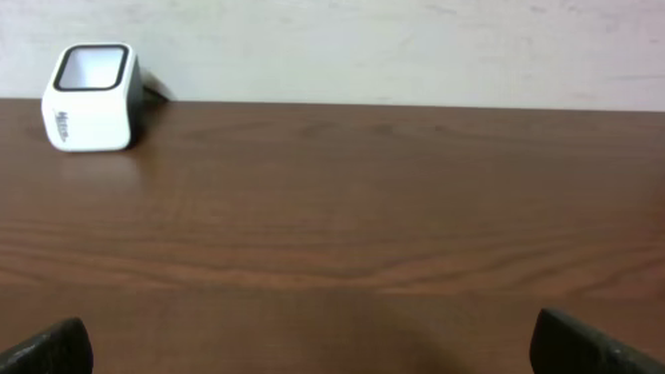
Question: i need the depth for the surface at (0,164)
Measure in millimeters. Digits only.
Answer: 424

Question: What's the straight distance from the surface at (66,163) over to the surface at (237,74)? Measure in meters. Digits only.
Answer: 0.237

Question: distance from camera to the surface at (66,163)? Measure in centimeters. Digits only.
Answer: 43.3

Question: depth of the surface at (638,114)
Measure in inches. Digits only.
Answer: 24.2

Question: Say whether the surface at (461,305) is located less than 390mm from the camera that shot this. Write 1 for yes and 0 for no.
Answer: 1

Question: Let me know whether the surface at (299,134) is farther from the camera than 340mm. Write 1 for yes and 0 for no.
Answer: 1

